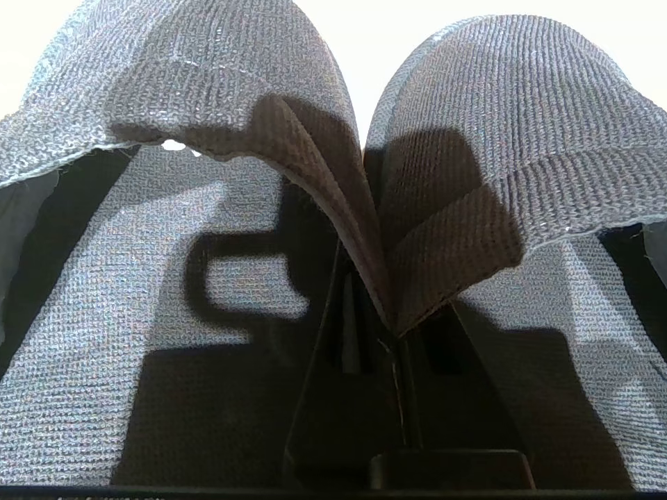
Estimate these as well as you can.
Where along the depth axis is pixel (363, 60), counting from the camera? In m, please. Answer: I'd estimate 0.383 metres.
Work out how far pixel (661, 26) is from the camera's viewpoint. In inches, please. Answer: About 14.4 inches from the camera.
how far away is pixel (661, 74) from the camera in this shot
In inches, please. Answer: Roughly 15.0 inches from the viewpoint.
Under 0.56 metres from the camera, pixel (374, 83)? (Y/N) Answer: Y.
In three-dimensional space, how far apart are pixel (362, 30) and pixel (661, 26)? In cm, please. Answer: ~25.1 centimetres
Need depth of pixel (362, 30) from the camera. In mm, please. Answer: The depth is 375 millimetres.
